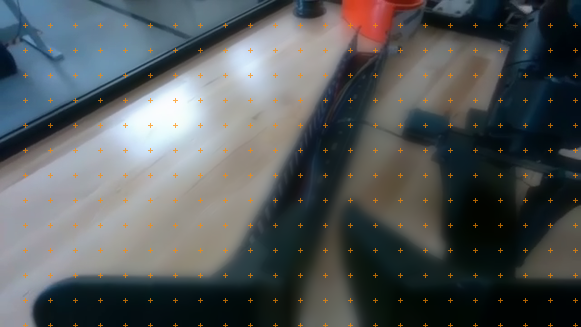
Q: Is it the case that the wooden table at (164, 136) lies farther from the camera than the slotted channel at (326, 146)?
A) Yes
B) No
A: A
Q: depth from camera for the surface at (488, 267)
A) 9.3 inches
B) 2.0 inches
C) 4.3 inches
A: A
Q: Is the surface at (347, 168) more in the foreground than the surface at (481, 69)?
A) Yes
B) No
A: A
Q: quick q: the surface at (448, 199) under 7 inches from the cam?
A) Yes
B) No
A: B
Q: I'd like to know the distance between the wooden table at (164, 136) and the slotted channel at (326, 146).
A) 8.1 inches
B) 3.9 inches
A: A
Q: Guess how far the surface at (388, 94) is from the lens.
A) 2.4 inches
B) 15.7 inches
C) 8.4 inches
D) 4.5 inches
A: B
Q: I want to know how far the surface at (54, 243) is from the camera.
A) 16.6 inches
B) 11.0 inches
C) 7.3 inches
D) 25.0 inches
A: B
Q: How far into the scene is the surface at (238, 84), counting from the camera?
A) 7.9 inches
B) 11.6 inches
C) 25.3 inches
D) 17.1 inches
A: D
